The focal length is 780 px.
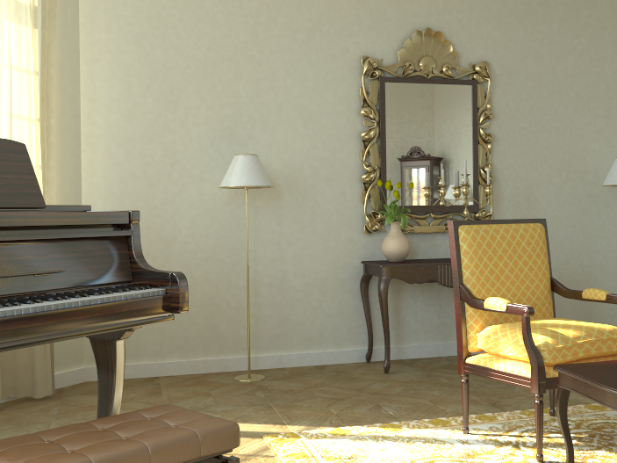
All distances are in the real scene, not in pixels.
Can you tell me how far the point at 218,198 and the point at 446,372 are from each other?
2.05m

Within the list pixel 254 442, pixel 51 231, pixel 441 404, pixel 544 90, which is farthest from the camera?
pixel 544 90

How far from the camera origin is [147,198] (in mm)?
5592

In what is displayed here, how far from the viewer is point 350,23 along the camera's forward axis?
5.90 metres

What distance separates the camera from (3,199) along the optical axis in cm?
276

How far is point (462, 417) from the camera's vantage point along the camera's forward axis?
393 centimetres

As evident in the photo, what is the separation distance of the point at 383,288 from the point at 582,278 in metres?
2.00

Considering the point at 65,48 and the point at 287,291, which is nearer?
the point at 65,48

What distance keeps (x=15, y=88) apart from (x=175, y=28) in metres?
1.28

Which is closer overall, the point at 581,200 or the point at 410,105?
the point at 410,105

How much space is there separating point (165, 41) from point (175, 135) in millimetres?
673

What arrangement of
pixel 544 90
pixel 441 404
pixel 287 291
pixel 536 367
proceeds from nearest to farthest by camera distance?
pixel 536 367
pixel 441 404
pixel 287 291
pixel 544 90

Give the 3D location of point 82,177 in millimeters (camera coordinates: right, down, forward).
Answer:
(-1566, -373, 5492)

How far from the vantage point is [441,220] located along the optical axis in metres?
6.07

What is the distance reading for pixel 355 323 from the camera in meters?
5.95

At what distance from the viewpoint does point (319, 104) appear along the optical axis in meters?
5.86

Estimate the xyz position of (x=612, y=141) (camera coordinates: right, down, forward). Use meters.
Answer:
(2.57, -0.76, 6.43)

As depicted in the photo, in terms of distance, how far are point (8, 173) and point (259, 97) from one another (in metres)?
3.11

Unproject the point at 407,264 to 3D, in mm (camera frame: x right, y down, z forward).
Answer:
(702, 229, 5477)

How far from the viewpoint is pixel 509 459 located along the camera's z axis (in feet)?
11.5

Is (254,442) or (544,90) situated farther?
(544,90)

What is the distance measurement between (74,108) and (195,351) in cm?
190

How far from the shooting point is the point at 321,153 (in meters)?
5.87
